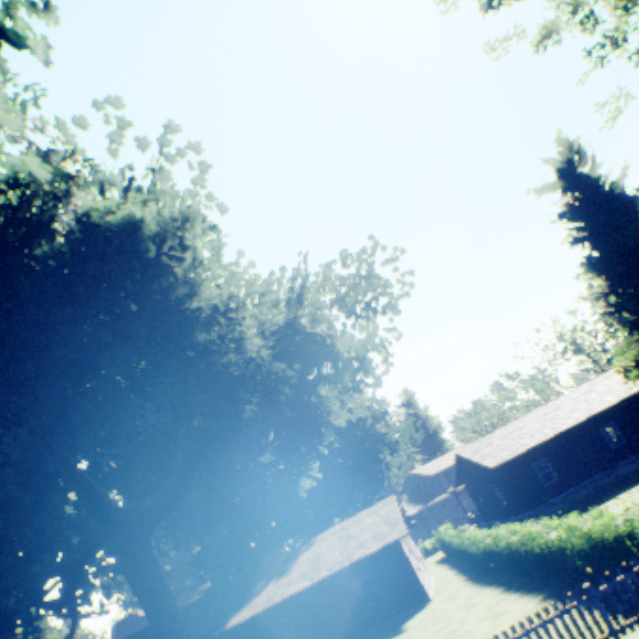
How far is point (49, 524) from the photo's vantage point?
2076 centimetres

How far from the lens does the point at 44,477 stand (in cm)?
2529

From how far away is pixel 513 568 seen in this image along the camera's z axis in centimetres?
2339

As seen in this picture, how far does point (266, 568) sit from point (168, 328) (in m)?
20.1

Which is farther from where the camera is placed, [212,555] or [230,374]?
[212,555]

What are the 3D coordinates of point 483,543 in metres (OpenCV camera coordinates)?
(7.59, 10.43, 26.37)

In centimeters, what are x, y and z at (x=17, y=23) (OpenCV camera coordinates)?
(-331, -314, 739)

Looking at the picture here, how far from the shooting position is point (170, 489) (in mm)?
24332

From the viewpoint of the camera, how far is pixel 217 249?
24611mm

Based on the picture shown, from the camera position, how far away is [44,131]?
25130 millimetres

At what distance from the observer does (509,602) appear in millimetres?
19669

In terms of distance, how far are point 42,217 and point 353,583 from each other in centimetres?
2167

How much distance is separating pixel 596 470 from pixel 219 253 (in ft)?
87.4

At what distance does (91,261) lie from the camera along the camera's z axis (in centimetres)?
2068

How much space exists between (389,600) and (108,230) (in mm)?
21555

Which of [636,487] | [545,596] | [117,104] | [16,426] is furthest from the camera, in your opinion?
[636,487]

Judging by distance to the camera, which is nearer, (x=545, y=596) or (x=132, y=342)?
(x=545, y=596)

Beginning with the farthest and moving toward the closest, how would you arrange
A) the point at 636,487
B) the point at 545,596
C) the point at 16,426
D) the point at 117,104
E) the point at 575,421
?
the point at 575,421, the point at 636,487, the point at 117,104, the point at 16,426, the point at 545,596

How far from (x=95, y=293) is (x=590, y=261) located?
1164 inches

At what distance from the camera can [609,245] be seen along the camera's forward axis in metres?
37.4

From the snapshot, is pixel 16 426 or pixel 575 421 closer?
pixel 16 426

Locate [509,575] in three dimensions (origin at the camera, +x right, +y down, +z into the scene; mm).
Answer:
(8275, 11168, 24488)

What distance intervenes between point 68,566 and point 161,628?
577cm
